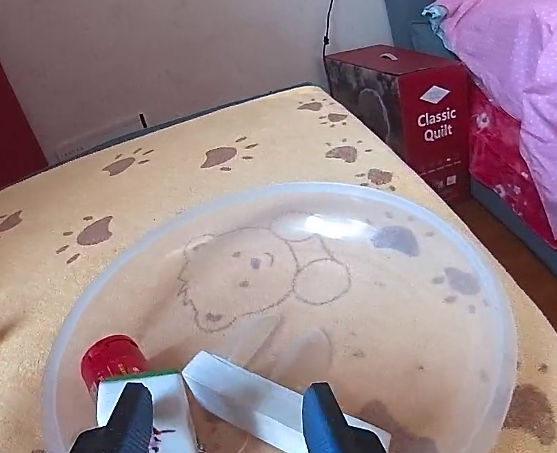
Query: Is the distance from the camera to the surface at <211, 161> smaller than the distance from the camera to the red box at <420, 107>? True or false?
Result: True
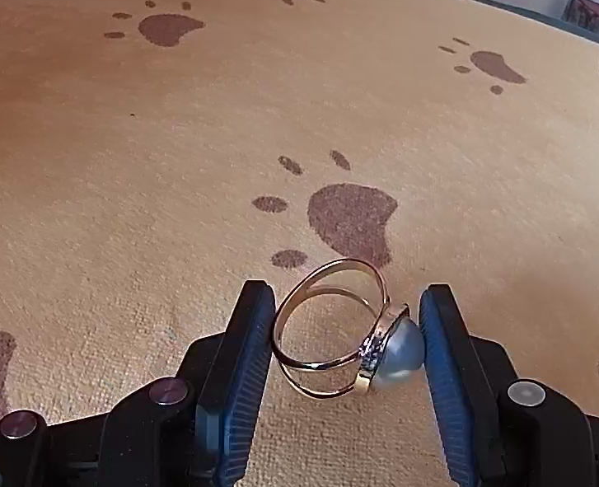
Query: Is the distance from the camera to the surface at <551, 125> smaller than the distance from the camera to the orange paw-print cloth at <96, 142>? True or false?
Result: False
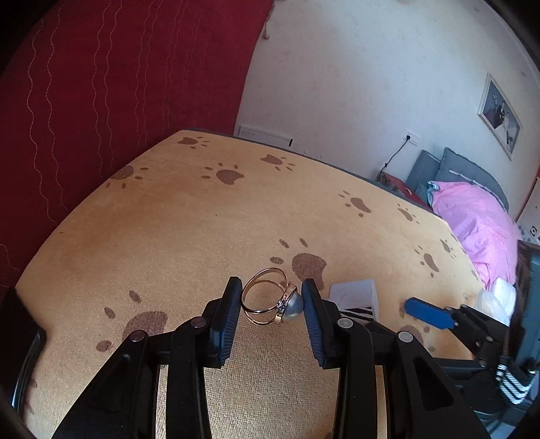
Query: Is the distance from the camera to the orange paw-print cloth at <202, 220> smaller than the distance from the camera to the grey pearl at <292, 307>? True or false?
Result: False
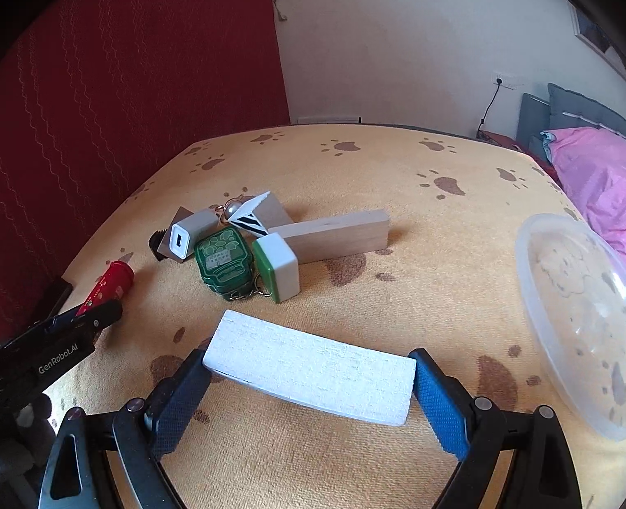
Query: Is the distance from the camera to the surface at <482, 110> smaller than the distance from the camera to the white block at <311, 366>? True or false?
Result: False
